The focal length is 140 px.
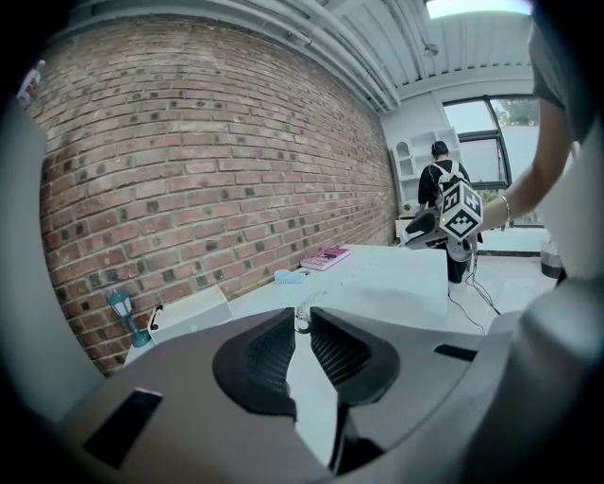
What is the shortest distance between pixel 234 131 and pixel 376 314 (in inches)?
32.18

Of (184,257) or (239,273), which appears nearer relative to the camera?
(184,257)

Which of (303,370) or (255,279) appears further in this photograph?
(255,279)

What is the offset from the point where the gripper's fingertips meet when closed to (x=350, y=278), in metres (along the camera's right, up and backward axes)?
(0.186, -0.097, -0.410)

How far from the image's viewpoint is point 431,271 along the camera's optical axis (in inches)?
15.93

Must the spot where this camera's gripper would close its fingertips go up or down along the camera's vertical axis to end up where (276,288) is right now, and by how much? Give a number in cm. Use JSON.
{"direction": "down", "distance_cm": 14.5}

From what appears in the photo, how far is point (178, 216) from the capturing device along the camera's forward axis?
390mm

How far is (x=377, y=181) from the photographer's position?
4.931ft

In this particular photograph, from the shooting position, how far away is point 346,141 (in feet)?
3.500

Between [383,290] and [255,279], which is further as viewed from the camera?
[255,279]

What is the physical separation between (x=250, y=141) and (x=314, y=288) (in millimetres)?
673

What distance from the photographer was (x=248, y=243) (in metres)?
0.562

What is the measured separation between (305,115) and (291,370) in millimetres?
1174

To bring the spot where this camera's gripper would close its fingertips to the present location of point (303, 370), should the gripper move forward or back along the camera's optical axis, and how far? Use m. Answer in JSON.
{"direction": "forward", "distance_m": 0.102}

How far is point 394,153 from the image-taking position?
179.2cm

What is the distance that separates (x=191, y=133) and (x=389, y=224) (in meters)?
2.200

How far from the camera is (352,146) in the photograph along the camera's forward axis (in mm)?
1134

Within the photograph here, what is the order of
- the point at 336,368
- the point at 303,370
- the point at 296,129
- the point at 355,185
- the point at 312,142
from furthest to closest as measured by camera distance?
the point at 355,185, the point at 312,142, the point at 296,129, the point at 303,370, the point at 336,368

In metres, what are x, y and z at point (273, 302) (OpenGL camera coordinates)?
(-0.092, -0.215, -0.461)

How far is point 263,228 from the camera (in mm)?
606

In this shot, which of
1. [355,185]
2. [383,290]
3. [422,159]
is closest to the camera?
[383,290]

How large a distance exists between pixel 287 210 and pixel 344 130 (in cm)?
101.4

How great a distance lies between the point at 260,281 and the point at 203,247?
27.5 cm

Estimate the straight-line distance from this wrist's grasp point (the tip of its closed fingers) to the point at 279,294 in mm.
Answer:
431

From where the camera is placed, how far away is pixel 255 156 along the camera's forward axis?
56.1cm

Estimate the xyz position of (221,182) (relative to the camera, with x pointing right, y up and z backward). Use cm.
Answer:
(-29.7, 21.4, -47.9)

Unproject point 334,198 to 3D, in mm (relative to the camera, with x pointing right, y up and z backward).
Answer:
(235, 276, -937)
